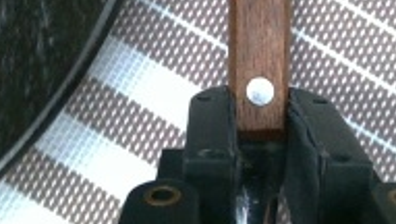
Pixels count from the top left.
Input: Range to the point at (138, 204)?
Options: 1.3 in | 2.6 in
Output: 2.6 in
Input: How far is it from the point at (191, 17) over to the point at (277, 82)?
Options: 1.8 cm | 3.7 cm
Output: 3.7 cm
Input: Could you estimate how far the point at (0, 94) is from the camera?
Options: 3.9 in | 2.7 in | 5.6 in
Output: 3.9 in
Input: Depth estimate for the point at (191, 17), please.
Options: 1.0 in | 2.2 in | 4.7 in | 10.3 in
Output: 4.7 in
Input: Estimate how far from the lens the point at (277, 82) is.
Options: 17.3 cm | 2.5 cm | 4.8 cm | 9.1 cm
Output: 9.1 cm
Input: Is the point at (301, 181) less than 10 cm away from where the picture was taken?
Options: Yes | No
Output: Yes
